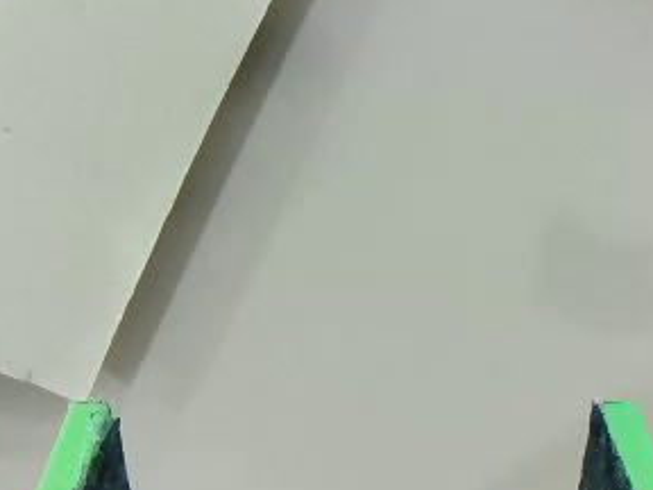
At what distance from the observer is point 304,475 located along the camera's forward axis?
388 mm

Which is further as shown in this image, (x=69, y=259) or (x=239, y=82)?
(x=239, y=82)

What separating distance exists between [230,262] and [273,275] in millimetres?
23

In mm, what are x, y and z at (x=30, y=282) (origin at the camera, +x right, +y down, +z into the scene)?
(-129, 17, 341)

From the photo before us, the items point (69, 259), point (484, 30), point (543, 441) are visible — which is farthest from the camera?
point (484, 30)

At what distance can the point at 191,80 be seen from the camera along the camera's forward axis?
1.196 ft

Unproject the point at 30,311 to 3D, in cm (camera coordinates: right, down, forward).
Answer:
(-12.9, 3.0, 34.2)

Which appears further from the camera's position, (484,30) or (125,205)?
(484,30)

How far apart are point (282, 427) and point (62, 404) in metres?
0.12

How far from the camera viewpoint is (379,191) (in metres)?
0.40

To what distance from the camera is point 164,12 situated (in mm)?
354

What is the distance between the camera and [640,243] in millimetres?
384

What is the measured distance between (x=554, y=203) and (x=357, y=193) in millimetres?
97

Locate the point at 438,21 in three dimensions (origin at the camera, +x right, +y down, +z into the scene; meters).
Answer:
(0.057, -0.115, 0.410)

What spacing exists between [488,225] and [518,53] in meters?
0.09

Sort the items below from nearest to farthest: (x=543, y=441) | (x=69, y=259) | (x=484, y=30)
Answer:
(x=69, y=259) < (x=543, y=441) < (x=484, y=30)

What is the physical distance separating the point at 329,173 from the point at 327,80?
0.05 metres

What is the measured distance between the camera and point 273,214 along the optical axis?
1.332 feet

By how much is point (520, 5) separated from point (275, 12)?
129mm

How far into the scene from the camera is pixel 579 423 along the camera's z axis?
1.235ft

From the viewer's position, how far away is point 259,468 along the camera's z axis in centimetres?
39.1

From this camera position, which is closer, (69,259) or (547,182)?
(69,259)

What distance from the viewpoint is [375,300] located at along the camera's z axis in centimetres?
39.5
